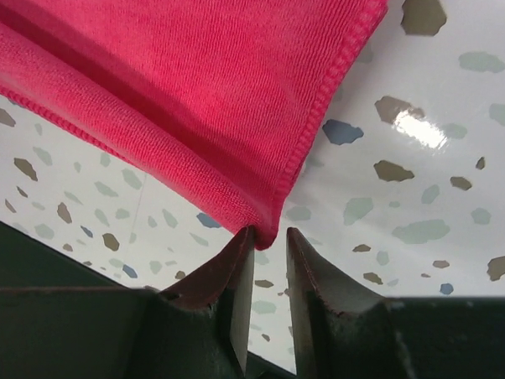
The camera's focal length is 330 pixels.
Input: Is the pink towel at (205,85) left or right of the gripper, and by how much?
Output: 0.029 m to the left, more or less.
Input: how far forward must the claw go to be level with the pink towel
Output: Approx. 0.051 m.
